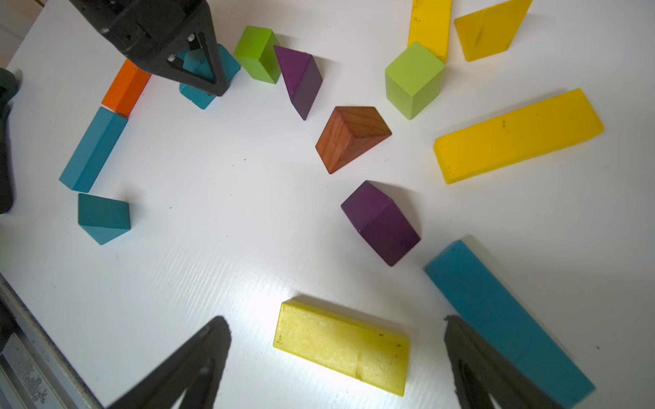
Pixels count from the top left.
**Question:** In the image from the wrist camera, what shift lines the gripper up on the green cube at column 412, row 79?
Options: left: 2.1 in, then down: 3.4 in | right: 2.1 in, then up: 3.4 in | left: 2.1 in, then up: 3.4 in | right: 2.1 in, then down: 3.4 in
**Answer:** right: 2.1 in, then up: 3.4 in

**Question:** How big is the gap between the gripper tips and the teal bar at column 506, row 318?
Options: 4.2 in | 2.7 in
**Answer:** 4.2 in

**Question:** Under 3 in from my fingertips to the brown wedge at column 351, row 138?
Options: No | Yes
**Answer:** No

**Question:** State the gripper-frame displacement from the fingertips to the orange bar at column 126, row 89.
Options: left: 9.3 in, then up: 3.0 in, then forward: 8.7 in | right: 9.3 in, then down: 3.0 in, then forward: 8.7 in | right: 9.3 in, then up: 3.0 in, then forward: 8.7 in | left: 9.3 in, then down: 3.0 in, then forward: 8.7 in
**Answer:** left: 9.3 in, then up: 3.0 in, then forward: 8.7 in

**Question:** The gripper needs to line up with the short yellow bar at column 341, row 348; what side-to-side move does that take? Report lengths in inches.
**Answer:** Right: 0.2 in.

**Question:** How much up or down, in tool terms, separates the jaws' aim from the short yellow bar at column 341, row 348?
Options: down: 2.4 in | up: 2.4 in
**Answer:** down: 2.4 in

**Question:** would 0.51 in of forward travel leave the gripper short of the short yellow bar at column 341, row 348
Options: Yes | No
**Answer:** Yes

